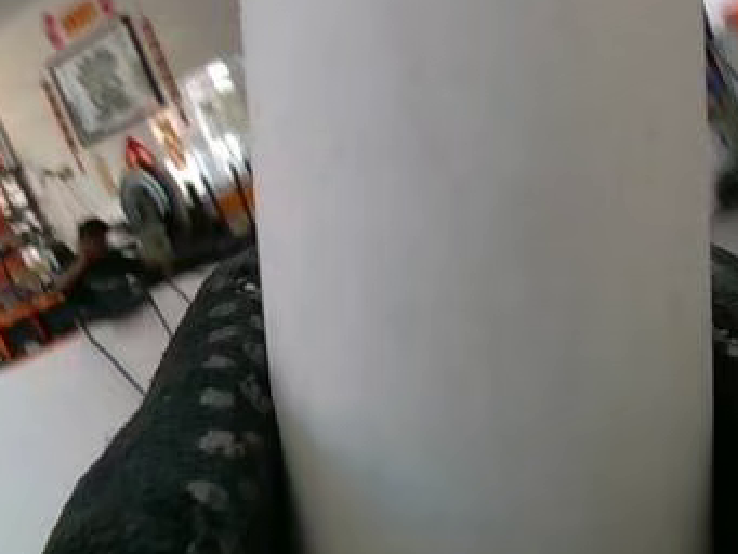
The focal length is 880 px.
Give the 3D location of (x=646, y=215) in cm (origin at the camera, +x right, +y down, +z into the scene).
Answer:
(1.9, -0.4, 6.0)

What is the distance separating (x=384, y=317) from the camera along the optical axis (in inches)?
2.36

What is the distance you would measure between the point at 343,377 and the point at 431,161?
17mm

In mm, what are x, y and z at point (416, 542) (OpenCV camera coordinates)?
(3, 19, 63)

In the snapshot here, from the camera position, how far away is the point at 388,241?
0.06 m

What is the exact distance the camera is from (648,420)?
0.06 metres

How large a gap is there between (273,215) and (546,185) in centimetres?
2.0

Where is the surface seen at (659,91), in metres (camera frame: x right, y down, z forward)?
(0.020, -0.013, 0.059)

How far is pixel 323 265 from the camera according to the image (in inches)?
2.43

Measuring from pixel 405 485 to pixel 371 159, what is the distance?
0.02m

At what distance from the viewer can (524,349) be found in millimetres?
59

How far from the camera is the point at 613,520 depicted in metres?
0.06

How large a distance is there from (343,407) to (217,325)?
1.7cm

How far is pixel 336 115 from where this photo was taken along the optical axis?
59mm

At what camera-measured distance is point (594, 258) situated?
0.06 meters

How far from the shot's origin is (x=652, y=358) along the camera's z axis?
62 millimetres
